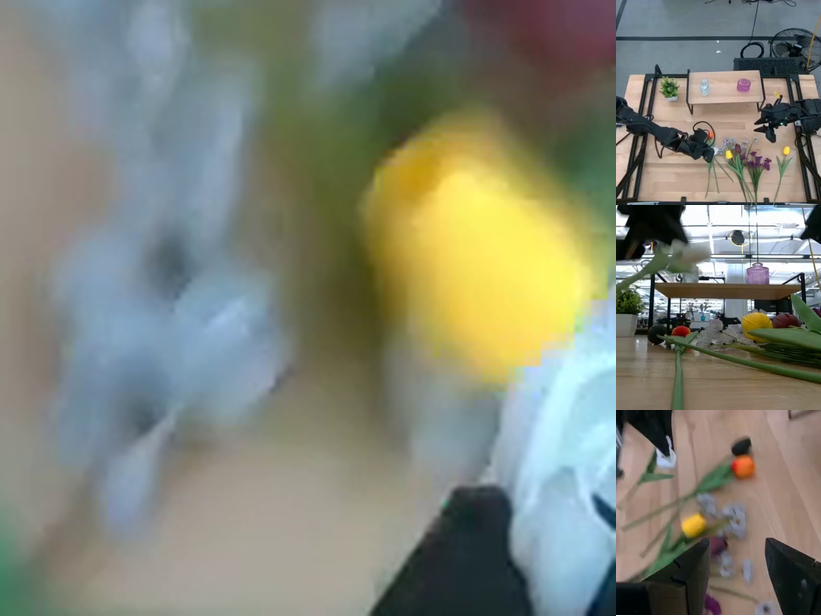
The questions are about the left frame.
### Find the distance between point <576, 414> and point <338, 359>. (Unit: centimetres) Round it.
14 cm.

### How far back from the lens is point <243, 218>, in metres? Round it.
0.24 m.

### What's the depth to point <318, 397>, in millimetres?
245 mm.

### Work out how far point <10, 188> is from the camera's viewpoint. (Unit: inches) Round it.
9 in.

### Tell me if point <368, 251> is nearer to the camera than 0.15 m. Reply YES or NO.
NO.

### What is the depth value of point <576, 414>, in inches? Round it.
4 in.

